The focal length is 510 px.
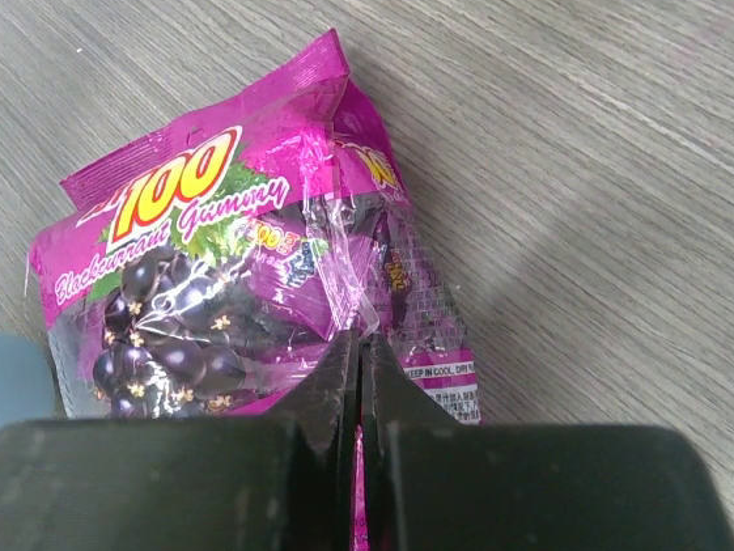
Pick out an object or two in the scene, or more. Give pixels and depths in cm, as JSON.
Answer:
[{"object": "purple bag", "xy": [213, 296], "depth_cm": 15.2}, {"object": "table", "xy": [632, 166], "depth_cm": 16.4}]

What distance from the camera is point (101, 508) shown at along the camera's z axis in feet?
0.102

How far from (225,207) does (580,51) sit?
0.128 m

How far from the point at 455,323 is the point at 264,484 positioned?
139 mm

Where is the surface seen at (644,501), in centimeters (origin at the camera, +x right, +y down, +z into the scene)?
(1.7, 1.4, 3.1)

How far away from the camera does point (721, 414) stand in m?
0.150

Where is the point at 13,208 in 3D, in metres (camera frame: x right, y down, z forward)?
(-0.200, -0.038, 0.289)

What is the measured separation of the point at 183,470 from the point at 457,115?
0.177m

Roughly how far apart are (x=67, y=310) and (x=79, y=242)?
0.075 feet

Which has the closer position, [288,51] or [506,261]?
[506,261]

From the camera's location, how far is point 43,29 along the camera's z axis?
28.6 centimetres

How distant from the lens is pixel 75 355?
166 millimetres

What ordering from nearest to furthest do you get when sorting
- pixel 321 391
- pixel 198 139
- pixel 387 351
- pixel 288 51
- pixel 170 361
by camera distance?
1. pixel 321 391
2. pixel 387 351
3. pixel 170 361
4. pixel 198 139
5. pixel 288 51

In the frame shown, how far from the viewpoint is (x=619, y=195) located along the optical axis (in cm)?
16.5

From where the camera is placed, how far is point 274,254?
15.0 cm

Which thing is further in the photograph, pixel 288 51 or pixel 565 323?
pixel 288 51

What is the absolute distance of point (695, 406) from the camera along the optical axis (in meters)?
0.153

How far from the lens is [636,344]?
16.0cm
